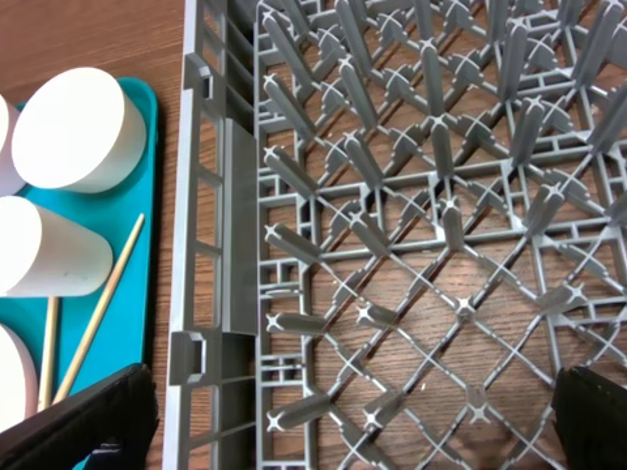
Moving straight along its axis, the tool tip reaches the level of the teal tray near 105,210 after 30.1 centimetres.
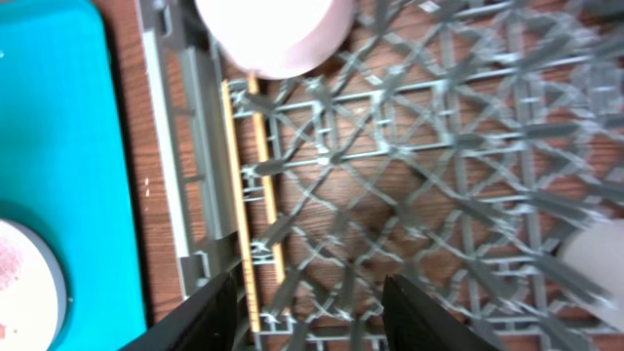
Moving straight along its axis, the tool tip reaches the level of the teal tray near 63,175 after 24.8 centimetres.
